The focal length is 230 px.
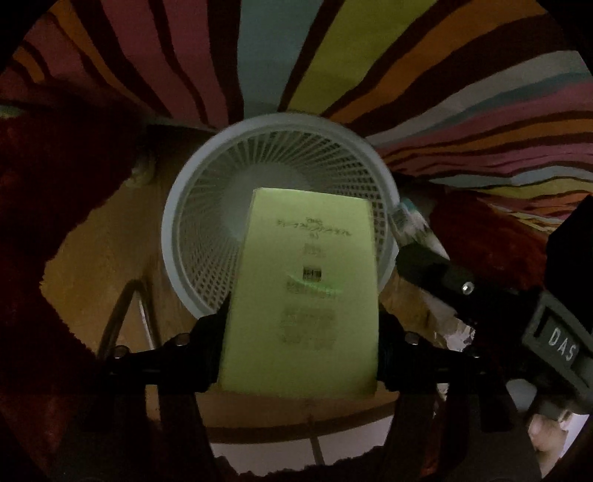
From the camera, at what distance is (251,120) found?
0.177 metres

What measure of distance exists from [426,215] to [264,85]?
0.342 meters

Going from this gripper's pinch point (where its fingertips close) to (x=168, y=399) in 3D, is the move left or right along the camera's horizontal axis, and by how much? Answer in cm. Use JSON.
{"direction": "left", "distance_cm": 3.8}

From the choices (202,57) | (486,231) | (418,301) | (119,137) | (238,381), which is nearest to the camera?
(238,381)

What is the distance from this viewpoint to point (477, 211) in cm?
25.3

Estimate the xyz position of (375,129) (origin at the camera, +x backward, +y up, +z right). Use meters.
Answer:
(-0.174, 0.097, 0.068)

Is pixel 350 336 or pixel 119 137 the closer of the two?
pixel 350 336

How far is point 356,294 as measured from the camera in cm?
8.9

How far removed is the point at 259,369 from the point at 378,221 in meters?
0.207

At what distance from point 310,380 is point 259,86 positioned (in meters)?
0.171

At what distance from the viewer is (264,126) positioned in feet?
0.591

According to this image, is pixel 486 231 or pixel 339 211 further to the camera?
pixel 486 231

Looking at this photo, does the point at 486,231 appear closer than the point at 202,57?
No

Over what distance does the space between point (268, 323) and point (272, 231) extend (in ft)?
0.128

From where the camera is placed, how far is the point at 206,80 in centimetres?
12.1

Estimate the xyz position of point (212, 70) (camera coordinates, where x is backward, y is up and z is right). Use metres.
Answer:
(-0.107, 0.108, -0.053)

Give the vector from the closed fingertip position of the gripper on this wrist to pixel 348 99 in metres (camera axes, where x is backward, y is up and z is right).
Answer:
(-0.002, 0.132, 0.036)

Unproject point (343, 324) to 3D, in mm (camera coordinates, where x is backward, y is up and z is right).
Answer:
(-83, -32, 18)

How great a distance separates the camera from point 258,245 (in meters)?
0.096

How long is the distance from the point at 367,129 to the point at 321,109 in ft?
0.154

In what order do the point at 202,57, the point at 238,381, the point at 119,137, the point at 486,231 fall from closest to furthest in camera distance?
the point at 238,381 < the point at 202,57 < the point at 119,137 < the point at 486,231

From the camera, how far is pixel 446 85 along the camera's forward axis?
81mm

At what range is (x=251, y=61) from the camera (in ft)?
0.323

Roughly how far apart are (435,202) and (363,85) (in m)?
0.304

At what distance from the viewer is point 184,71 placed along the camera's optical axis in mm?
105

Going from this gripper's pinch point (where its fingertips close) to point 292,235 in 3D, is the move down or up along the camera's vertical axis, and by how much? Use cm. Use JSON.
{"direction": "up", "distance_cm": 3.7}

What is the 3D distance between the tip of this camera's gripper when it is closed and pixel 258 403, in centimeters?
68.8
